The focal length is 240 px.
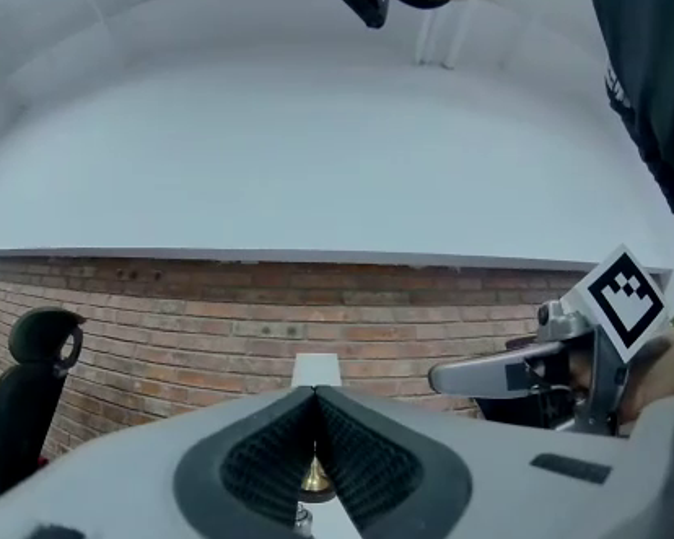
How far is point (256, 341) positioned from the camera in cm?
76.1

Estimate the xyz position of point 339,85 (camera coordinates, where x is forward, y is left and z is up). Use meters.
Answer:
(1.104, -0.029, 0.958)

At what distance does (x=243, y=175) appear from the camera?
832 mm

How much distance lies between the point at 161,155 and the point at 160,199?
0.266 metres

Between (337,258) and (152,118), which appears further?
(152,118)

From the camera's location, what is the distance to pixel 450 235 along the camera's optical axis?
800 millimetres

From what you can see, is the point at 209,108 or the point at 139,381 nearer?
the point at 139,381

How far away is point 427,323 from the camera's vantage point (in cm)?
83.0

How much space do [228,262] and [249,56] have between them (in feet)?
4.608

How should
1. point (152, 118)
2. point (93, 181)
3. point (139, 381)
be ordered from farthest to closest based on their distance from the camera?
point (152, 118), point (93, 181), point (139, 381)

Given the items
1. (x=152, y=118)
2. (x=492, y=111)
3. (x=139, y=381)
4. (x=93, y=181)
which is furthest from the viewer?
(x=492, y=111)

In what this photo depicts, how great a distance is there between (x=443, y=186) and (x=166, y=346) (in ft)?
3.839

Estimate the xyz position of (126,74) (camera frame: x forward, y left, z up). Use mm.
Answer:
(1176, 1577, 1524)

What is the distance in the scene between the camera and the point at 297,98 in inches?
40.81

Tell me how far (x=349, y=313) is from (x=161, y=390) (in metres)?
0.700

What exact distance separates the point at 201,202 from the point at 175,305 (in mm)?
387

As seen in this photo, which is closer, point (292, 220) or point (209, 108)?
point (292, 220)

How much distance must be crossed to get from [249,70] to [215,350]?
149.5cm

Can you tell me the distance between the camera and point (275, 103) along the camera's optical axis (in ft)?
3.331

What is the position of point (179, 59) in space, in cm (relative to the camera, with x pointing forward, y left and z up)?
(121.7, 108.5, 152.0)

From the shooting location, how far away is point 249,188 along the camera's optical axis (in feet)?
2.663

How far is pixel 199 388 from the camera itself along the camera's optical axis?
68.2 centimetres

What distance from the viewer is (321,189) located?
2.717 ft
